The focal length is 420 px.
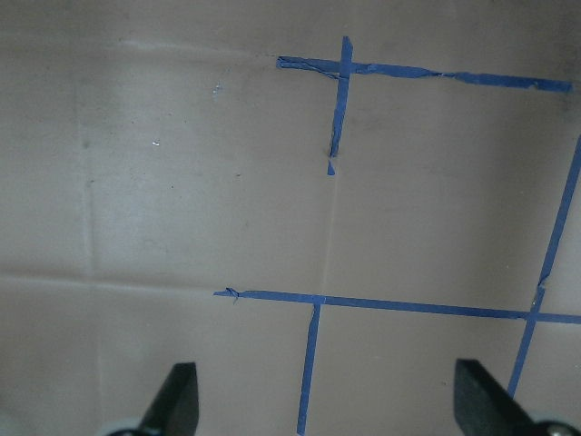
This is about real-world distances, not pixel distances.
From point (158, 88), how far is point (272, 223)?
0.563ft

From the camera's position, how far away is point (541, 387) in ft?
1.632

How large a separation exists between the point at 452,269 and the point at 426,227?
0.057 m

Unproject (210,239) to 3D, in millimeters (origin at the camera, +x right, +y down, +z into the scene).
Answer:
(-87, 22, 445)

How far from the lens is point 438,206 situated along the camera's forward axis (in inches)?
17.05

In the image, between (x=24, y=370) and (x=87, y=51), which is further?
(x=24, y=370)

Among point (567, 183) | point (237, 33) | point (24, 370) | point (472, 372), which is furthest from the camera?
point (24, 370)

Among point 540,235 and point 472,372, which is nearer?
point 472,372

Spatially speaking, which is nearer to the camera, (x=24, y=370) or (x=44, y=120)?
(x=44, y=120)

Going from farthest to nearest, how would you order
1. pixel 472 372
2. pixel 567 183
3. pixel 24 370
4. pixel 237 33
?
1. pixel 24 370
2. pixel 567 183
3. pixel 237 33
4. pixel 472 372

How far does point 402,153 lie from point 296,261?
155 mm

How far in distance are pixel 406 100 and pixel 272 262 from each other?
212mm

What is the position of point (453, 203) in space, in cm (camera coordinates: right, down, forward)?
(16.4, -1.5, 43.2)

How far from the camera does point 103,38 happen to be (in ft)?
1.268

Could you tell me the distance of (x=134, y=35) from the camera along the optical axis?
1.266ft

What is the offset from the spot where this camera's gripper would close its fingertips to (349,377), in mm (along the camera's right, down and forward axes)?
(55, 129, 335)

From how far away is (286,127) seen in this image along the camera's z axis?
1.345 ft

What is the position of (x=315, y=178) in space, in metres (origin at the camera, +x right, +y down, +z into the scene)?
(0.023, -0.040, 0.425)

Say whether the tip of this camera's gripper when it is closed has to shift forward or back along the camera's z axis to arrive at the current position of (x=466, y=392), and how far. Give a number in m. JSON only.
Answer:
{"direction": "back", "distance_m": 0.025}

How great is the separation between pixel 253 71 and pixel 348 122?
101 mm

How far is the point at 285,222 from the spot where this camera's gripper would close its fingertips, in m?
0.284

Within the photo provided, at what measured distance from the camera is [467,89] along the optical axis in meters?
0.399

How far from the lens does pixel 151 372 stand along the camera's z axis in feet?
1.622

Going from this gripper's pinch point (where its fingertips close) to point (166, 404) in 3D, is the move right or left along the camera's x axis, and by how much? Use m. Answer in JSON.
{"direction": "left", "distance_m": 0.047}

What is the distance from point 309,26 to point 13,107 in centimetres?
29.3

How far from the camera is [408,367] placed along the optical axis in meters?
0.490

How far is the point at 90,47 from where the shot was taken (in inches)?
15.30
